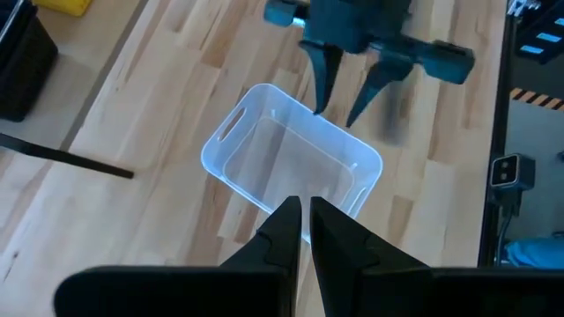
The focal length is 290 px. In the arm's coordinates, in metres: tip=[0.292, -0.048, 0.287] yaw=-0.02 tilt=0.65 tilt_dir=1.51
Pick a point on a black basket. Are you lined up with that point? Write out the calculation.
Black basket: pixel (28, 47)
Spot straight below the gripper: (285, 240)
Offset right in the picture ≈ -0.242 m
Offset up in the picture ≈ 0.164 m
Picture right, in the arm's axes = (cos(yaw), sin(yaw)) = (cos(-0.02), sin(-0.02)) = (1.000, -0.020)
Picture up, in the arm's axes = (-sin(yaw), cos(yaw)) = (0.020, 1.000)
Move = offset right · picture right + offset up · picture up = -0.242 · (1.000, -0.020) + 0.164 · (0.020, 1.000) = (-0.239, 0.169) m
Target = tip + move = (0.292, -0.048) + (-0.239, 0.169) = (0.053, 0.121) m
Length of the move = √((-0.239)² + 0.169²) = 0.293 m
Lined up (within 0.02 m)? 0.293 ≥ 0.02, so no
